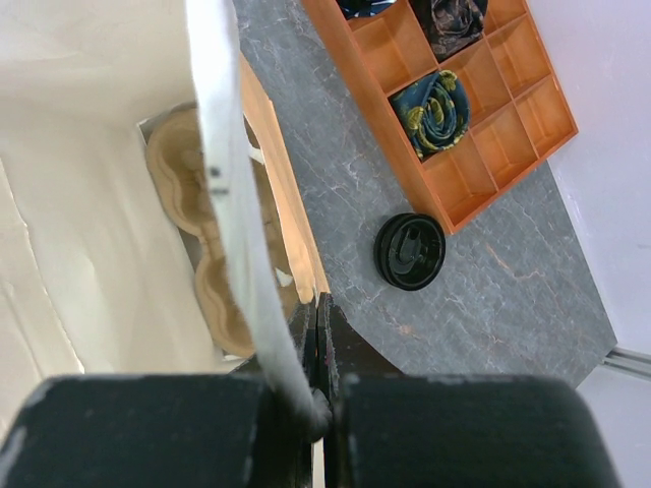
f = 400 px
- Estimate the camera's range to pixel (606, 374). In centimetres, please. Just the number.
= 65.6
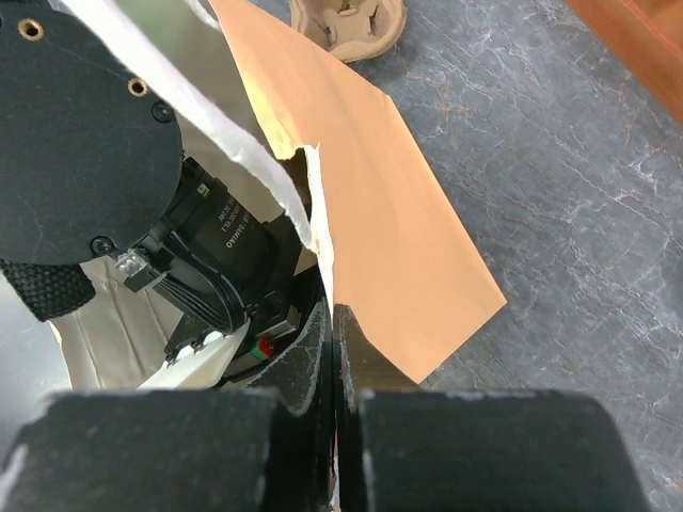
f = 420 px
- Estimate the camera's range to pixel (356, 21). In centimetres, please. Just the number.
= 41.7
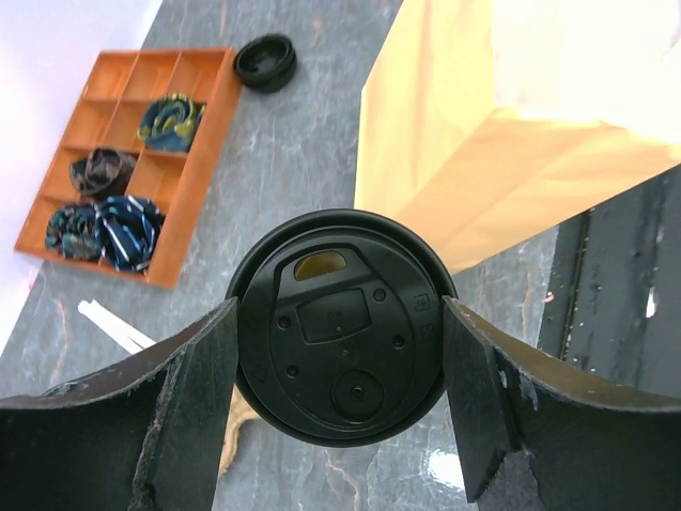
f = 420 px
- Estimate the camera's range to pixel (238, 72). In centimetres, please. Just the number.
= 58.1
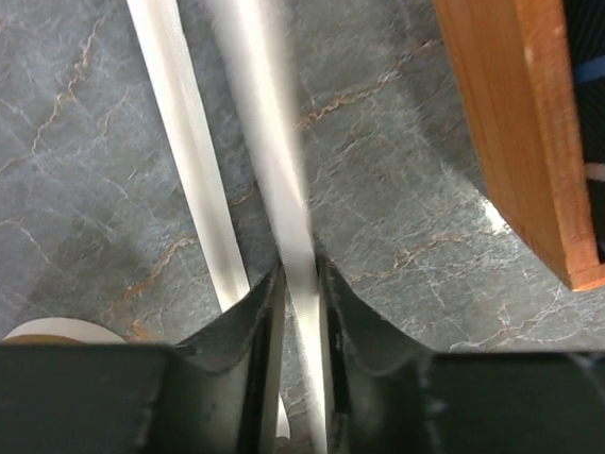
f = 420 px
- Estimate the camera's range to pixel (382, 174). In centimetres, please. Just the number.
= 13.3
